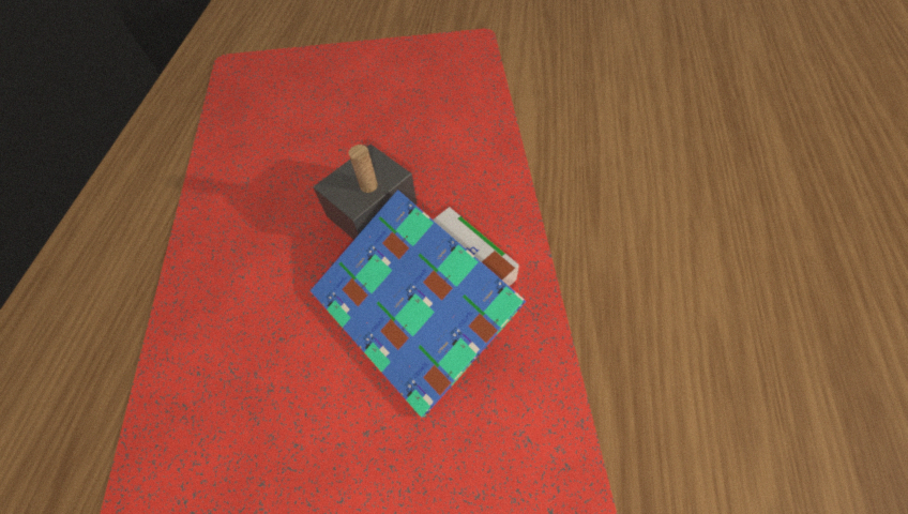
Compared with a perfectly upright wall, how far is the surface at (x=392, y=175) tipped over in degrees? 90
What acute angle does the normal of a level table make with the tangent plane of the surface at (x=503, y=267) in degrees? 90
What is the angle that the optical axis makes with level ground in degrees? 59
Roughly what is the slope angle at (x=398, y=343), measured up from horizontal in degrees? 22
